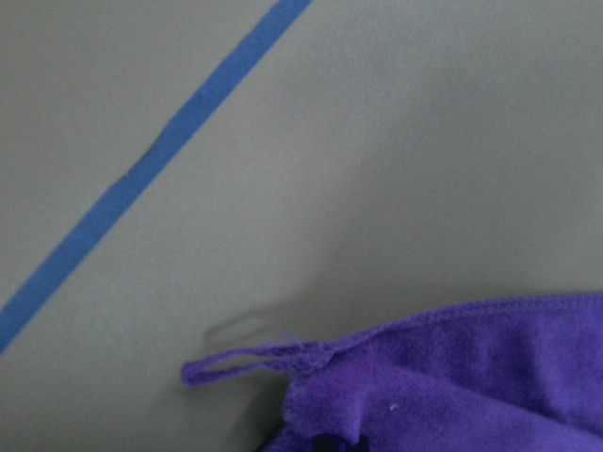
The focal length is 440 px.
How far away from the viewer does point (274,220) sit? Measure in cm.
About 17.5 cm from the camera.

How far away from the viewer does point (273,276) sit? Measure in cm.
About 17.5 cm from the camera.

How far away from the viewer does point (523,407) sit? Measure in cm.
About 17.9 cm from the camera.

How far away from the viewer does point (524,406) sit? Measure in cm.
About 17.9 cm from the camera.

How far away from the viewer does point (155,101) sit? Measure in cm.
About 16.8 cm from the camera.

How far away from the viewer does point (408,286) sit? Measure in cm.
About 18.4 cm from the camera.

